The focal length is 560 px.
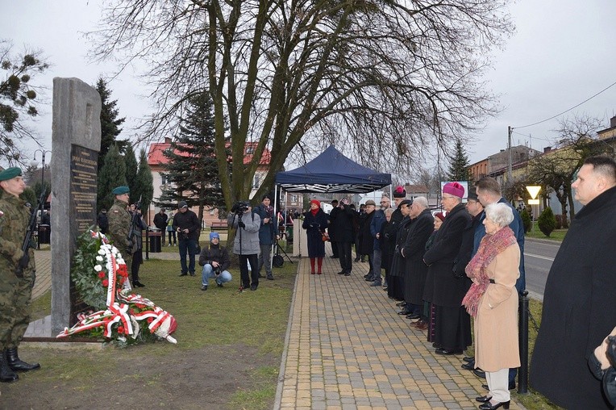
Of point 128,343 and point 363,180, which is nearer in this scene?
point 128,343

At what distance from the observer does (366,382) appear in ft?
18.4

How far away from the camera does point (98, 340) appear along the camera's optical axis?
694 centimetres

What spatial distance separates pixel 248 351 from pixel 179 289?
5.71m

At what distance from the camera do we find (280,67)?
15.0m

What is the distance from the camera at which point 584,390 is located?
306 centimetres

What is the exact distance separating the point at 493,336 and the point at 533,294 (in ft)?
26.3

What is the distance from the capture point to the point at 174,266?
17188 millimetres

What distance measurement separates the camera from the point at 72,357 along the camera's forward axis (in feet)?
21.3

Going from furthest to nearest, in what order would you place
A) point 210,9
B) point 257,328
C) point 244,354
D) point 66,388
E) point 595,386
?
point 210,9 → point 257,328 → point 244,354 → point 66,388 → point 595,386

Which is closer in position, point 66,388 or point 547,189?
point 66,388

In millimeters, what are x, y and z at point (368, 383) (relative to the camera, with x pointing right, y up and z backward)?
(594, -1765, -5574)

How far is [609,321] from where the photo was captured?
2975 mm

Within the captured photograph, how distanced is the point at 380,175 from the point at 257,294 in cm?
572

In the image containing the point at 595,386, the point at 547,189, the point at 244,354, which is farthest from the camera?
the point at 547,189

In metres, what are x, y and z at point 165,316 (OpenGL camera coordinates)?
(-1.85, -1.46, -7.35)

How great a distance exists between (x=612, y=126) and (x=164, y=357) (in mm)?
59850

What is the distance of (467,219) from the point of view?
6.54 metres

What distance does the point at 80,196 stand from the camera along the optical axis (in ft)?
24.4

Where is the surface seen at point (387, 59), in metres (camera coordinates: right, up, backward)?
(2.07, 3.80, -14.72)

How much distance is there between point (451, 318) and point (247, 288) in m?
6.39

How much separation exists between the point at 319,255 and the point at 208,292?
411 centimetres

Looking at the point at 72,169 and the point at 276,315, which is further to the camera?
the point at 276,315
